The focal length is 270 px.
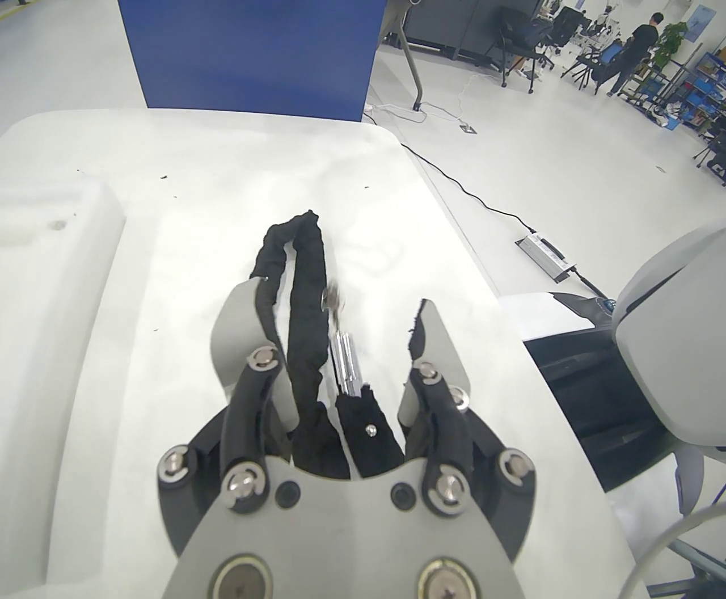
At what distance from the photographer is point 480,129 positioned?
2.224m

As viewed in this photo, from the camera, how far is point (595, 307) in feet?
2.268

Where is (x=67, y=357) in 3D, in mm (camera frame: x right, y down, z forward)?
(-194, 37, 175)

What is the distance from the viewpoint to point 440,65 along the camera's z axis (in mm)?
3100

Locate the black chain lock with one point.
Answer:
(307,318)

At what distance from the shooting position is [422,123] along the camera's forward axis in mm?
2068

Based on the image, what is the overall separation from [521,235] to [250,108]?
59.67 inches

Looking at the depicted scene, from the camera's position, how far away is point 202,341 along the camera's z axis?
0.699 feet

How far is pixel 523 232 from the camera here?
1496 millimetres

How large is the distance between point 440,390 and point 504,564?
43 mm

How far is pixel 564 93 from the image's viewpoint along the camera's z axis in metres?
3.695

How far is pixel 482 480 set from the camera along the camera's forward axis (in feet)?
0.215

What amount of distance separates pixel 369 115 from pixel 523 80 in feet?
10.674

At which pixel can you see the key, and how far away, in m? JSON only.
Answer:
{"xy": [333, 299], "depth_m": 0.253}

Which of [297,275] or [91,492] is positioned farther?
[297,275]

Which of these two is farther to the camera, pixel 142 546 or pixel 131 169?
pixel 131 169

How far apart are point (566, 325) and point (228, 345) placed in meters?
0.802

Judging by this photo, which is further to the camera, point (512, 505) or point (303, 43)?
point (303, 43)

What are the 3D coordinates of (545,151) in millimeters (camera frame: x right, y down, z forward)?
(1738, -1343, 2262)
